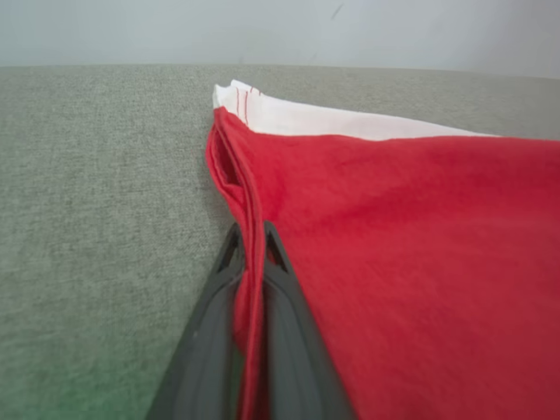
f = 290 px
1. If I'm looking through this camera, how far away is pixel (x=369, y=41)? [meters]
0.365 meters
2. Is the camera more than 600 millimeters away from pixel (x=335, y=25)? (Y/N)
N
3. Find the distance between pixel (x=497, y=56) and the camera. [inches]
18.0 inches
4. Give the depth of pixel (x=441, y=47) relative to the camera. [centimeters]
41.2 centimeters
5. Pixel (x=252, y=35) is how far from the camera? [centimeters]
30.6 centimeters
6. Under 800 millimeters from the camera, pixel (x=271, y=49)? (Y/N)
Y
